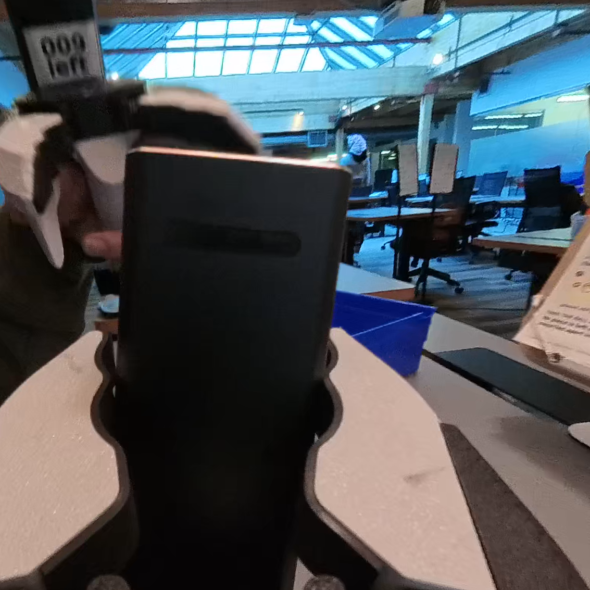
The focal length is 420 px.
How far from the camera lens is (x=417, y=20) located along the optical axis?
5.28 metres

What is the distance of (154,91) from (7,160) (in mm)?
101

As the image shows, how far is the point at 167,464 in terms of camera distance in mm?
94

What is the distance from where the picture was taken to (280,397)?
0.10 meters

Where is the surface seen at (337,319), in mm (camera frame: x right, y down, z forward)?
(69, 56, 814)

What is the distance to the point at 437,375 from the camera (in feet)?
2.26

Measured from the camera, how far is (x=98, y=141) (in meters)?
0.23

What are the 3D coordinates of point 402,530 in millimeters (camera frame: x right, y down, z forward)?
(17, 39, 67)

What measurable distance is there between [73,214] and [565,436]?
21.99 inches

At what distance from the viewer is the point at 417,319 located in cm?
65.2

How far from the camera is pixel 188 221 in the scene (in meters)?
0.09

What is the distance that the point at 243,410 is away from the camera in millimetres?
96

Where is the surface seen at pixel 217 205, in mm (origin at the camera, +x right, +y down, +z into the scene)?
(-17, -18, 91)

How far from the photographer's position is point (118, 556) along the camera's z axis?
6.3 cm
